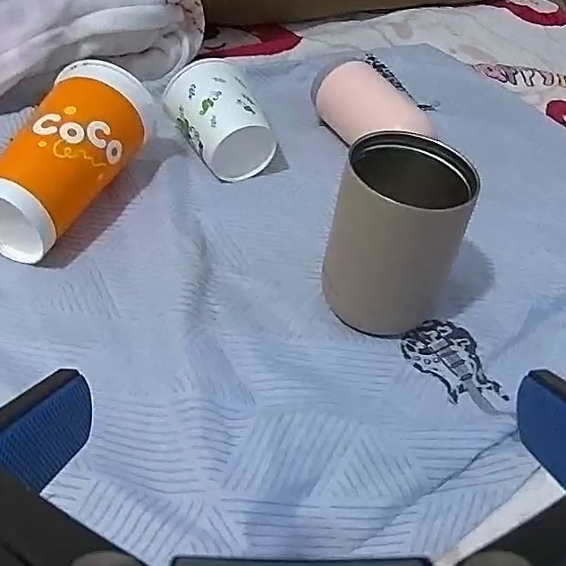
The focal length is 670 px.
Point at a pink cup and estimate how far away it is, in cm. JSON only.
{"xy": [368, 97], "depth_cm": 52.2}
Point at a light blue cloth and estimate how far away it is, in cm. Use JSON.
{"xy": [198, 365], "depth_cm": 35.5}
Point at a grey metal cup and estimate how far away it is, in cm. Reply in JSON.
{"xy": [401, 232], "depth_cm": 34.5}
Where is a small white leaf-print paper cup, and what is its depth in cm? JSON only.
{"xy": [218, 117], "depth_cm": 47.0}
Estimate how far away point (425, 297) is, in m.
0.382
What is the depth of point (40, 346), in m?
0.352
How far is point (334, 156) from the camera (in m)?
0.541
